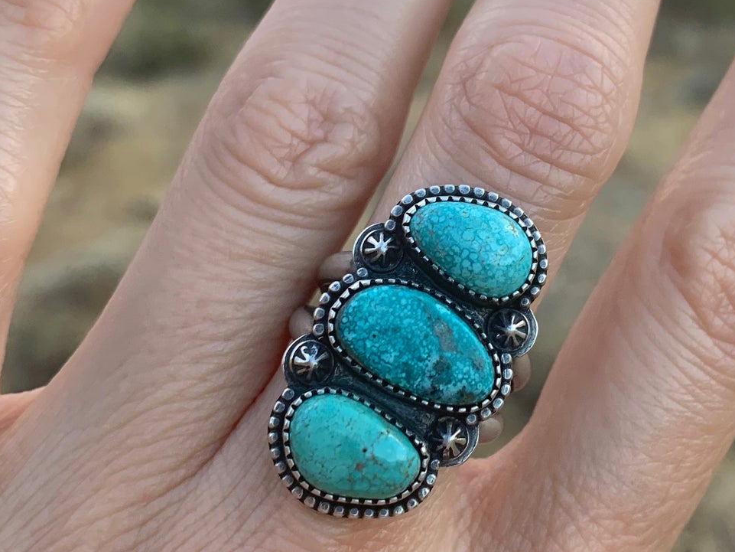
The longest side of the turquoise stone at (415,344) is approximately 1.7 cm.
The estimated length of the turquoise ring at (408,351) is 3.7 cm.
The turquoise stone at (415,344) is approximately 0.9 cm in width.
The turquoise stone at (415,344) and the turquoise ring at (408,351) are 0.1 cm apart.
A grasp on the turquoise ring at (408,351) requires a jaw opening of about 2.1 cm.
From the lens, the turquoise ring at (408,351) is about 15.4 cm away.
